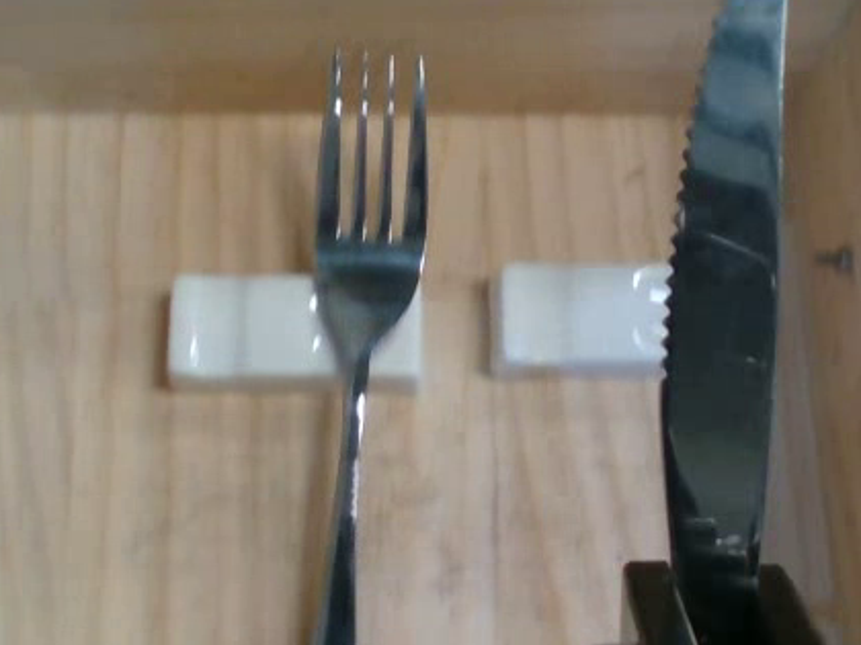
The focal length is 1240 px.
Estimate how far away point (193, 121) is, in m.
0.388
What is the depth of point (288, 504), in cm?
36.2
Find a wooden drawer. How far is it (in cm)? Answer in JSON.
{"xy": [74, 549], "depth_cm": 35.6}
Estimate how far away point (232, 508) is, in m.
0.361
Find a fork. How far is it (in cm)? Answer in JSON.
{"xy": [365, 277], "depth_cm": 35.5}
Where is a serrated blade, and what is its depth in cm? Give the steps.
Pixel: (730, 201)
Opposite edges: (669, 299), (776, 305)
Apparent size = √((776 - 669)² + (305 - 299)²) = 107 px
Physical size ≈ 1.4 cm
Distance = focal length · physical size / apparent size = 1240 · 1.4 / 107 = 16.2 cm
